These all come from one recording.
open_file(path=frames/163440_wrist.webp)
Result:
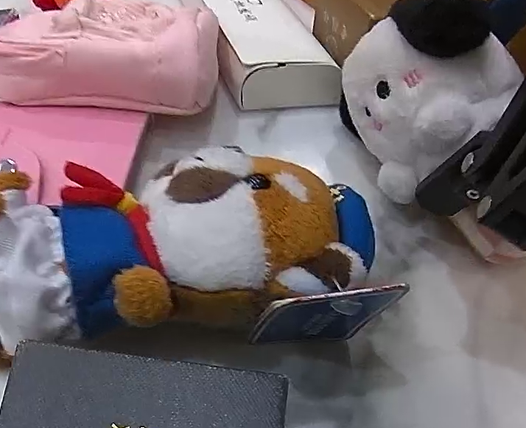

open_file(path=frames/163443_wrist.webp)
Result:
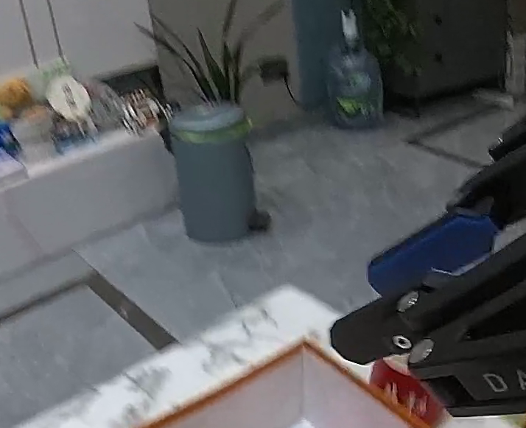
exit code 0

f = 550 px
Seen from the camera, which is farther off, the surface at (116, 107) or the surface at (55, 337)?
Of the surface at (116, 107) and the surface at (55, 337), the more distant from the viewpoint is the surface at (116, 107).

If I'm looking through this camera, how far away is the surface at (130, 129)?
The camera's distance to the surface at (130, 129) comes out to 1880 millimeters.

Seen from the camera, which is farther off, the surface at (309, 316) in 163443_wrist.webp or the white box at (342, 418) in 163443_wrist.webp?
Of the surface at (309, 316) in 163443_wrist.webp and the white box at (342, 418) in 163443_wrist.webp, the one farther from the camera is the surface at (309, 316) in 163443_wrist.webp.

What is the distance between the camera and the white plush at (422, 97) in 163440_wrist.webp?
From the lens, the white plush at (422, 97) in 163440_wrist.webp is about 188 millimeters away.

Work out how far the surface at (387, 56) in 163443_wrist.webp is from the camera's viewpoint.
The z-distance from the camera to the surface at (387, 56) in 163443_wrist.webp is 2626 millimeters.

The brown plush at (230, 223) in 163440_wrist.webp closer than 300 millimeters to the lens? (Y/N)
Y.

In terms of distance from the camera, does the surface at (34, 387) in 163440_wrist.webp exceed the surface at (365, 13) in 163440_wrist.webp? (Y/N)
N.

